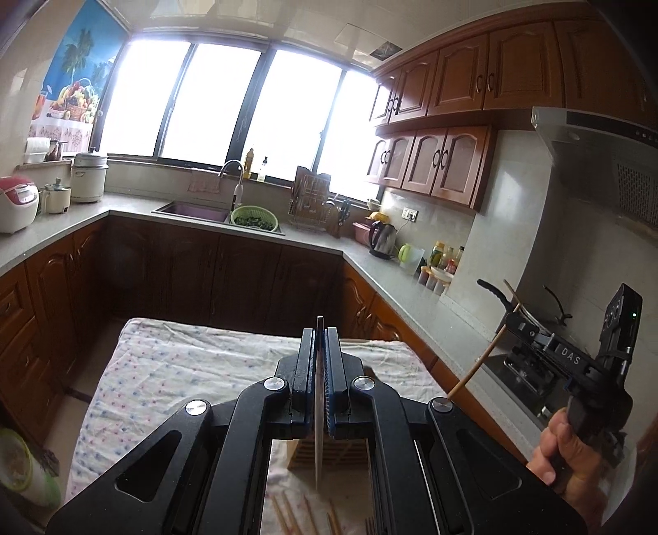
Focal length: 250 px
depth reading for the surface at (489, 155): 86 centimeters
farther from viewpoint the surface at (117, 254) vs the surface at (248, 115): the surface at (248, 115)
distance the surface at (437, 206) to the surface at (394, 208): 52 centimeters
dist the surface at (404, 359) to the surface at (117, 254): 154 centimeters
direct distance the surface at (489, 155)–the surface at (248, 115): 174 centimeters
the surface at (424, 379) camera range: 61 centimeters
